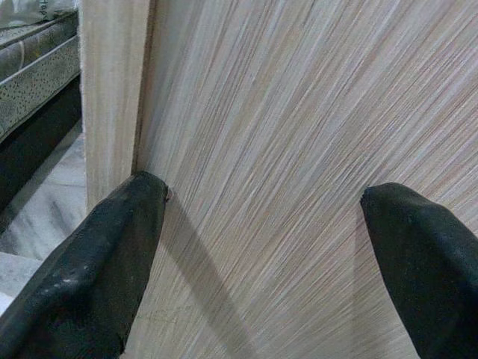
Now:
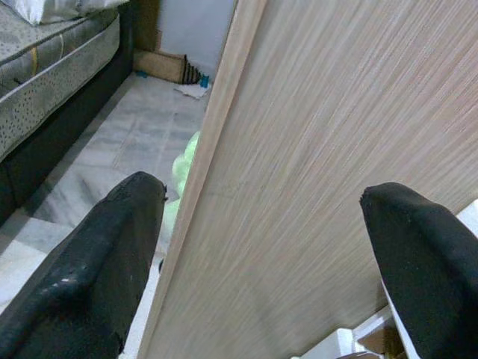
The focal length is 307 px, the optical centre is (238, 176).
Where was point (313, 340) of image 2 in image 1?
out of view
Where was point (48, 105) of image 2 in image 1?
[6, 122]
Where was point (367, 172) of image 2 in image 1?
hidden
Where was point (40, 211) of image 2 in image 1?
[2, 241]
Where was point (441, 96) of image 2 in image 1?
out of view
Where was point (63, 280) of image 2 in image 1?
on the gripper
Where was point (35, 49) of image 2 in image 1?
out of view
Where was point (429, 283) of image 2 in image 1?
on the gripper
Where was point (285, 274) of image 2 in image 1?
out of view
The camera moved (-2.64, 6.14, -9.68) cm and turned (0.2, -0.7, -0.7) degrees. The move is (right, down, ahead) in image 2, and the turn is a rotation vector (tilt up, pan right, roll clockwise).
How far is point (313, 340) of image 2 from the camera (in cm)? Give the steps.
Same point in image 1: out of view, so can't triangulate
Estimated depth ≈ 49.7 cm
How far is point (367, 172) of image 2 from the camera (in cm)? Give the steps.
Same point in image 1: hidden, so can't triangulate
Estimated depth ≈ 26.0 cm
